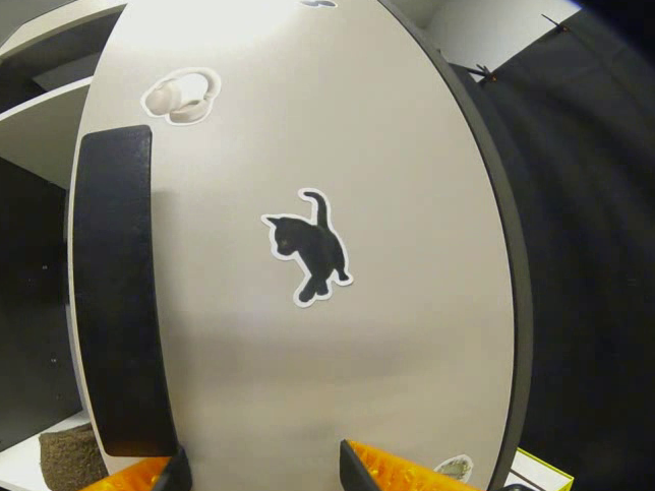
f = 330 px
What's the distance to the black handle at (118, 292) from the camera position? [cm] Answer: 9.5
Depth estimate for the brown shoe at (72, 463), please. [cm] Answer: 13.0
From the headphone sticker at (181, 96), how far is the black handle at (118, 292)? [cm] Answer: 13.5
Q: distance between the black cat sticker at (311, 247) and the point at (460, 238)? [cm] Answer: 8.9
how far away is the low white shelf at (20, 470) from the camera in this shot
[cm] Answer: 13.8
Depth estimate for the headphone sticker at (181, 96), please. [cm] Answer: 15.8
